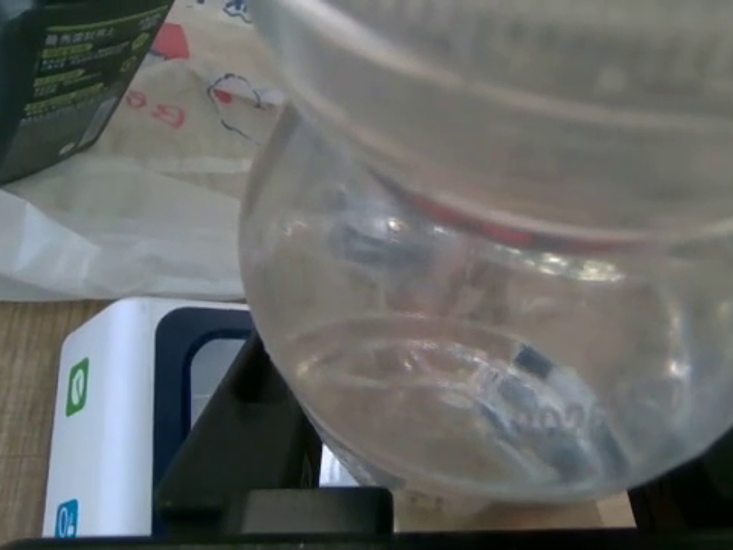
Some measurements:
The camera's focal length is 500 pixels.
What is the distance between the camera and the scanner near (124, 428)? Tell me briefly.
6.3 inches from the camera.
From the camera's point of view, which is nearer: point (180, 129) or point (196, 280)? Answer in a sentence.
That would be point (196, 280).
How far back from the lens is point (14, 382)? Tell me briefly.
Roughly 7.5 inches from the viewpoint.
